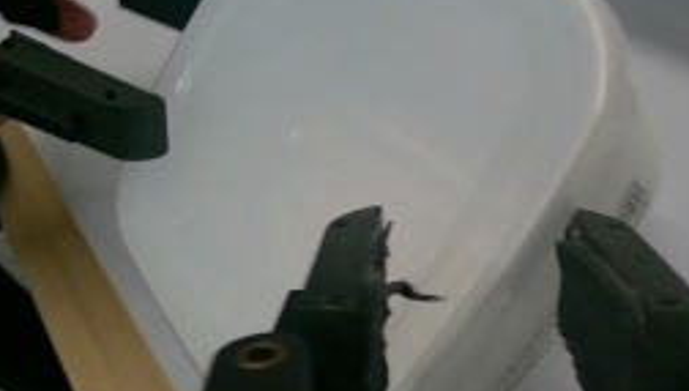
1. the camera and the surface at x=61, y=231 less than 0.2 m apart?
No
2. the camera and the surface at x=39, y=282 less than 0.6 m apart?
Yes
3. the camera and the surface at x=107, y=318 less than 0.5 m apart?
Yes
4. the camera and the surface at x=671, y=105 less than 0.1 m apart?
No
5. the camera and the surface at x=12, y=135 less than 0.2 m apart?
No
